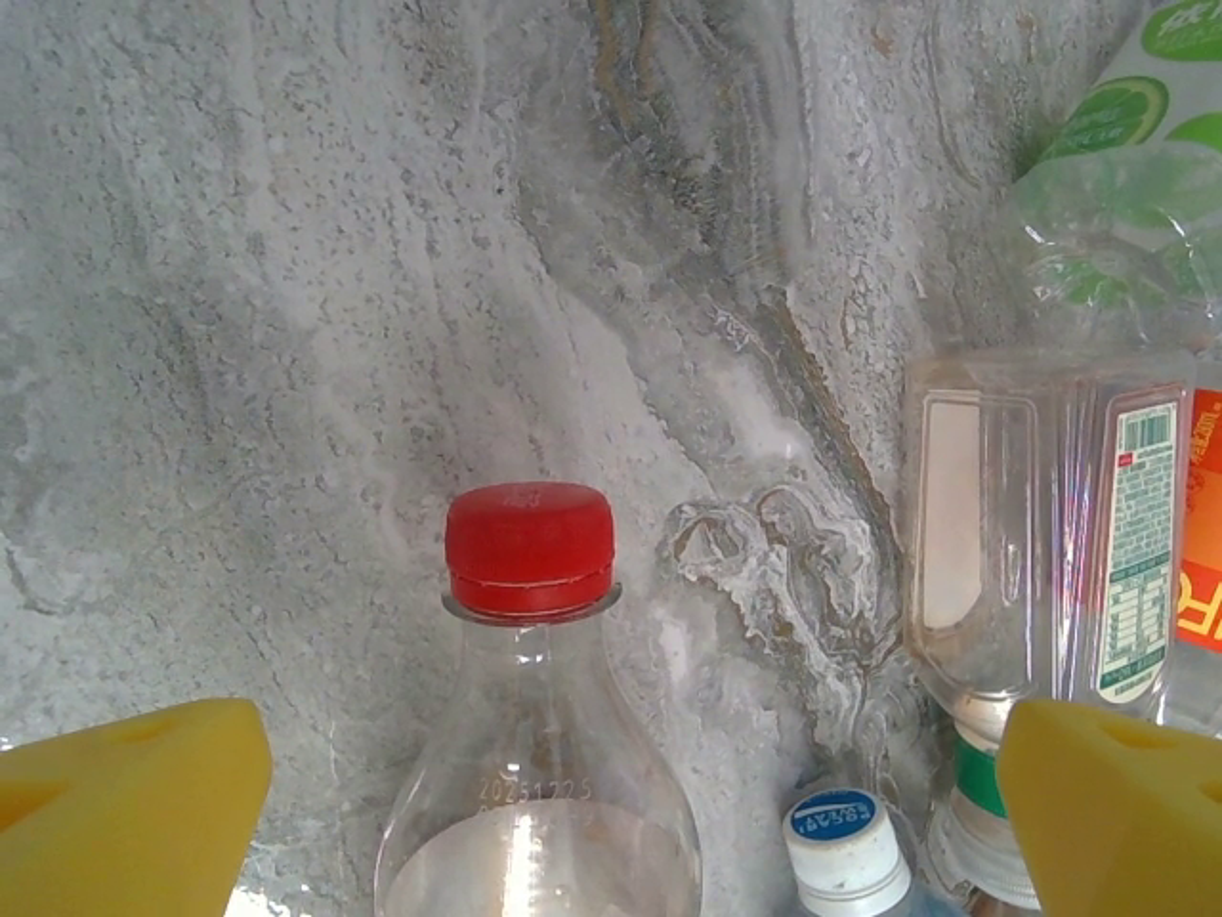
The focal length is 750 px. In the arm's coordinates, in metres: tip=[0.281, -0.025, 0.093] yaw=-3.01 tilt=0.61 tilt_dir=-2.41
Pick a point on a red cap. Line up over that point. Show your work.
Red cap: at (527, 545)
Where the gripper would land: (505, 635)
Offset right in the picture ≈ 0.002 m
Offset up in the picture ≈ 0.017 m
Picture right, in the arm's axes = (cos(yaw), sin(yaw)) = (cos(-3.01), sin(-3.01)) = (-0.991, -0.131)
Picture up, in the arm's axes = (-sin(yaw), cos(yaw)) = (0.131, -0.991)
Move = offset right × picture right + offset up × picture up = 0.002 × (-0.991, -0.131) + 0.017 × (0.131, -0.991) = (0.000, -0.017) m
Target = tip + move = (0.281, -0.025) + (0.000, -0.017) = (0.281, -0.042) m
Distance to move = √(0.000² + (-0.017)²) = 0.017 m
Already lined up (within 0.02 m)? 0.017 < 0.02, so yes
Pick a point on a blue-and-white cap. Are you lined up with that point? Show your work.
Blue-and-white cap: at (850, 868)
Where the gripper would land: (505, 635)
Offset right in the picture ≈ 0.099 m
Offset up in the picture ≈ -0.086 m
Picture right, in the arm's axes = (cos(yaw), sin(yaw)) = (cos(-3.01), sin(-3.01)) = (-0.991, -0.131)
Picture up, in the arm's axes = (-sin(yaw), cos(yaw)) = (0.131, -0.991)
Move = offset right × picture right + offset up × picture up = 0.099 × (-0.991, -0.131) + (-0.086) × (0.131, -0.991) = (-0.109, 0.072) m
Target = tip + move = (0.281, -0.025) + (-0.109, 0.072) = (0.172, 0.047) m
Distance to move = √((-0.109)² + 0.072²) = 0.131 m
Lined up (within 0.02 m)? 0.131 ≥ 0.02, so no
